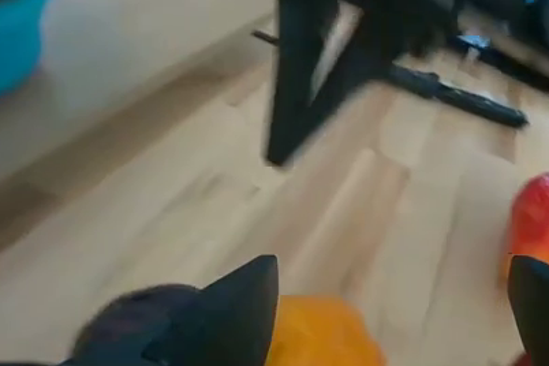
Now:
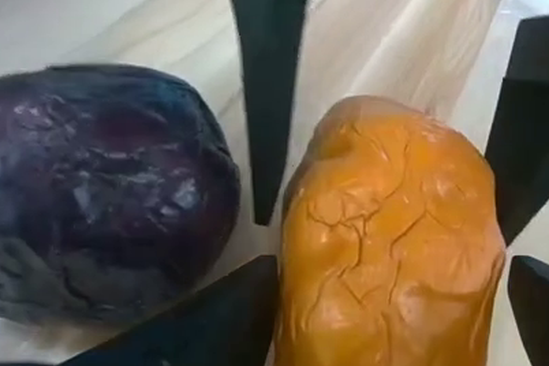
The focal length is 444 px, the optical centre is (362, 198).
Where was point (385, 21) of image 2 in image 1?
[319, 214]
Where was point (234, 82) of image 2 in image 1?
[216, 273]
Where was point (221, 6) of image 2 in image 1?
[208, 218]
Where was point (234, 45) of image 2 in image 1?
[216, 246]
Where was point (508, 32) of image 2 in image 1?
[409, 210]
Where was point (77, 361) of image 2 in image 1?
on the gripper
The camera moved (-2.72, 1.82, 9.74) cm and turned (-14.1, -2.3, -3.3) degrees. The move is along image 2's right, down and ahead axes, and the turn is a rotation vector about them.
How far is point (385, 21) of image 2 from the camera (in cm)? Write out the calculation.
Match in image 1: (319, 214)
Lens distortion: small
With the camera's turn undone = (319, 214) rotated by (14.1, 2.3, 3.3) degrees = (339, 101)
Disparity in y = 101 - 21 = 80 px
Pixels from centre = 101 - 198 = -97 px
Depth = (focal length * move down - pixels from centre * move ahead) / disparity = (444 * 1.82 - (-97) * 9.74) / 80 = (808.08 - (-944.78)) / 80 = 1752.86 / 80 = 21.9 cm
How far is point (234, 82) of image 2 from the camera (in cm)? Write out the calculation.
Match in image 1: (216, 273)
Lens distortion: small
With the camera's turn undone = (216, 273) rotated by (14.1, 2.3, 3.3) degrees = (236, 155)
Disparity in y = 155 - 82 = 73 px
Pixels from centre = 155 - 198 = -43 px
Depth = (focal length * move down - pixels from centre * move ahead) / disparity = (444 * 1.82 - (-43) * 9.74) / 73 = (808.08 - (-418.82)) / 73 = 1226.9 / 73 = 16.8 cm
